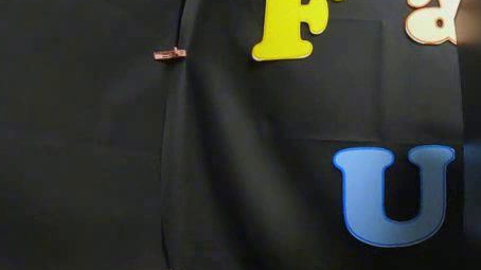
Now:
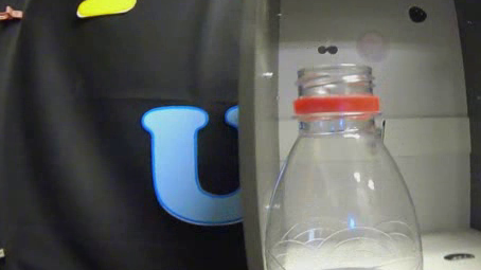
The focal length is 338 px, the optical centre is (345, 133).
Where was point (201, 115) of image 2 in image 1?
[388, 155]
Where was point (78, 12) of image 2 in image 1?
[254, 55]
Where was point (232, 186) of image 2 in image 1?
[412, 214]
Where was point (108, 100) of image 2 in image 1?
[297, 140]
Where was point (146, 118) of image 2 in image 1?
[337, 157]
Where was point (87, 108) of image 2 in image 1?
[275, 146]
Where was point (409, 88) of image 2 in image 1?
out of view
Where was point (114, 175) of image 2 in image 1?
[306, 205]
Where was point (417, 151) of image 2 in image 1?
out of view
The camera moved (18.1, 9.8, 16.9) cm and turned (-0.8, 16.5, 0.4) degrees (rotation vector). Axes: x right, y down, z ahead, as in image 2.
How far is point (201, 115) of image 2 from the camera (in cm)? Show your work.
In image 1: (388, 155)
Lens distortion: too large to triangulate
Estimated depth ~ 70.1 cm
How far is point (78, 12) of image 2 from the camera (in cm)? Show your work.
In image 1: (254, 55)
Lens distortion: too large to triangulate
Estimated depth ~ 63.7 cm
